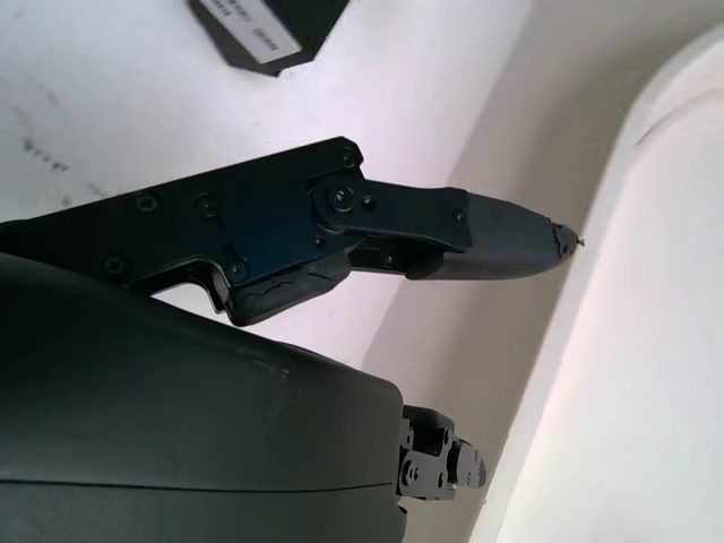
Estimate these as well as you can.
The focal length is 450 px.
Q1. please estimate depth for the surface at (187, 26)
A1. 23.4 centimetres

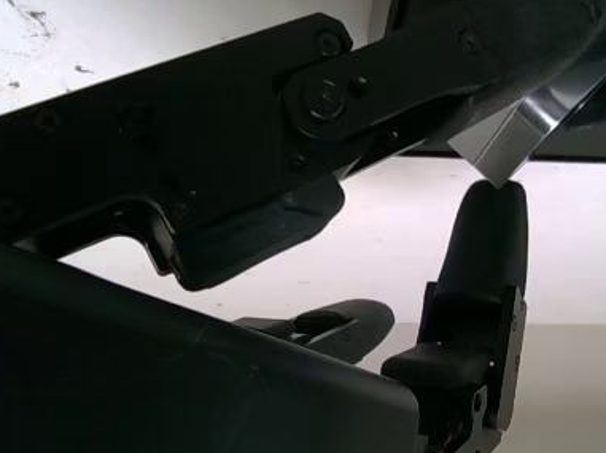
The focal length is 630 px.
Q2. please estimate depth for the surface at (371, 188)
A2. 31.8 centimetres

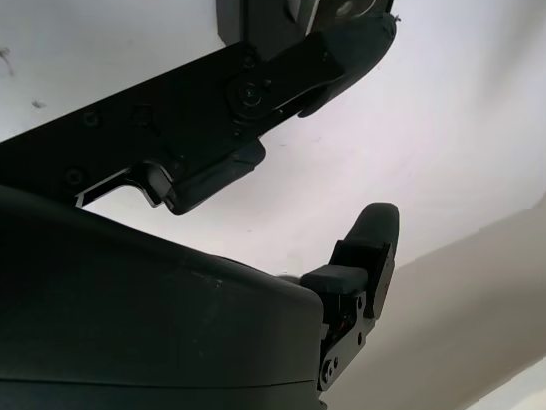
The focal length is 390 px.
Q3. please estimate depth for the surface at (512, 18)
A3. 31.1 centimetres

